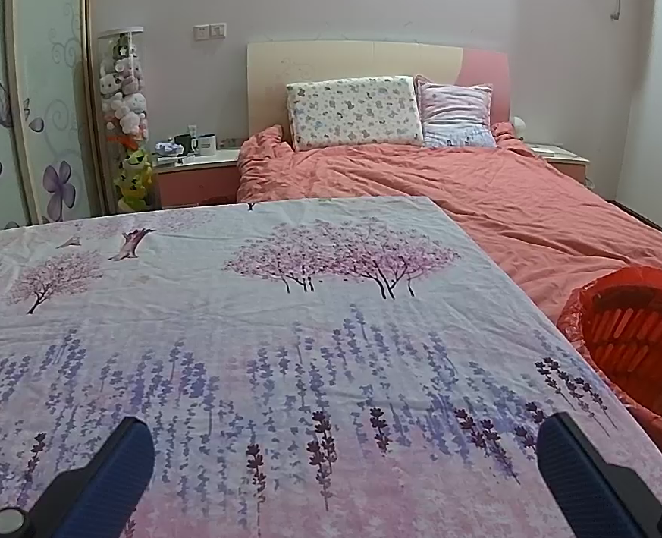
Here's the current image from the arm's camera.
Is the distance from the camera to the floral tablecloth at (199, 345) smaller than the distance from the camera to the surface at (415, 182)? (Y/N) Y
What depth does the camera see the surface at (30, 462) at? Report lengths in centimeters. It's about 24.0 centimeters away.
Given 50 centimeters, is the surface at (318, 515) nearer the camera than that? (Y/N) Y
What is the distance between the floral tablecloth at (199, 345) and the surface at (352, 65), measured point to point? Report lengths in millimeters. That's roughly 2273 millimeters.
